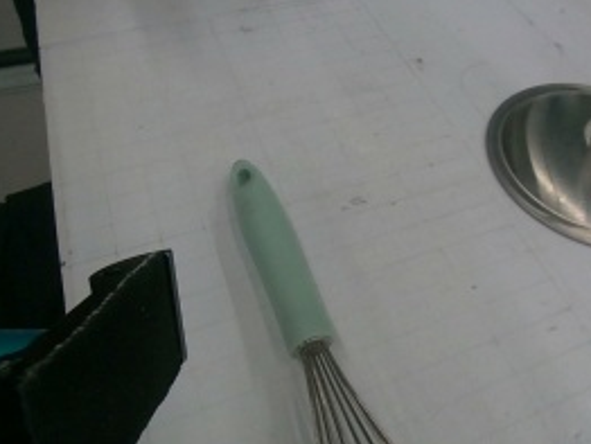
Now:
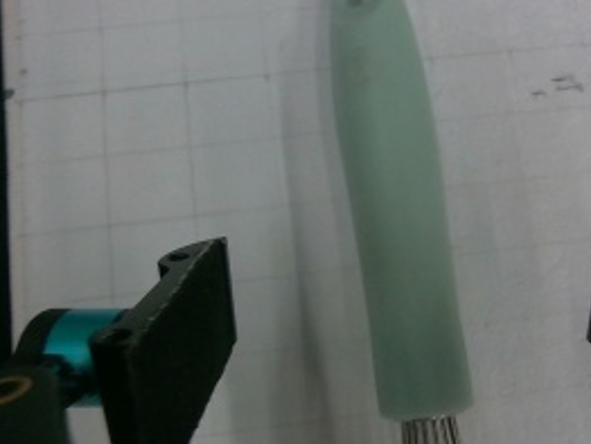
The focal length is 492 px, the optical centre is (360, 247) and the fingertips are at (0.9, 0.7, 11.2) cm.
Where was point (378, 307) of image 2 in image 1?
[277, 302]
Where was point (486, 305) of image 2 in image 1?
[342, 307]
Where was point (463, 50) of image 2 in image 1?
[303, 198]
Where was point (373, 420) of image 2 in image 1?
[290, 377]
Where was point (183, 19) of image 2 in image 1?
[155, 211]
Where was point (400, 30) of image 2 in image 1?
[266, 190]
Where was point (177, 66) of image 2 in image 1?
[155, 233]
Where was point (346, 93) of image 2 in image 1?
[245, 219]
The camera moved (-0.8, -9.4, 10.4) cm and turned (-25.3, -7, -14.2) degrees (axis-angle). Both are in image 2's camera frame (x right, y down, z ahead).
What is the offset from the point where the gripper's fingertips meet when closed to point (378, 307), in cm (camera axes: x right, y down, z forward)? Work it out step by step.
Same point in image 1: (277, 302)
Lens distortion: small
With the camera's turn undone = (277, 302) rotated by (25.3, 7, 14.2) degrees = (352, 65)
Parallax in y = 65 - 307 = -242 px
Pixels from centre = 65 - 247 = -182 px
Depth = (focal length × move down - pixels from centre × move ahead) / parallax = (492 × (-9.4) - (-182) × 10.4) / (-242) = (-4624.8 - (-1892.8)) / (-242) = -2732 / (-242) = 11.3 cm
Right of the camera = (x - centre x) × depth / focal length = (378 - 360) × 11.3 / 492 = 0.4 cm
Down from the camera = (y - centre y) × depth / focal length = (307 - 247) × 11.3 / 492 = 1.4 cm
From the fingertips = (right, down, depth) - fingertips = (0.4, 1.4, 11.3) - (0.9, 0.7, 11.2) = (-0.5, 0.7, 0.1) cm
Would the fingertips close on that exact spot? yes
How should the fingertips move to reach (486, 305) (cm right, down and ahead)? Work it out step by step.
Same point in image 1: (342, 307)
Lens distortion: small
With the camera's turn undone = (342, 307) rotated by (25.3, 7, 14.2) degrees = (416, 87)
Parallax in y = 87 - 305 = -218 px
Pixels from centre = 87 - 247 = -160 px
Depth = (focal length × move down - pixels from centre × move ahead) / parallax = (492 × (-9.4) - (-160) × 10.4) / (-218) = (-4624.8 - (-1664)) / (-218) = -2960.8 / (-218) = 13.6 cm
Right of the camera = (x - centre x) × depth / focal length = (486 - 360) × 13.6 / 492 = 3.5 cm
Down from the camera = (y - centre y) × depth / focal length = (305 - 247) × 13.6 / 492 = 1.6 cm
From the fingertips = (right, down, depth) - fingertips = (3.5, 1.6, 13.6) - (0.9, 0.7, 11.2) = (2.6, 0.9, 2.4) cm
Would the fingertips close on that exact spot? no
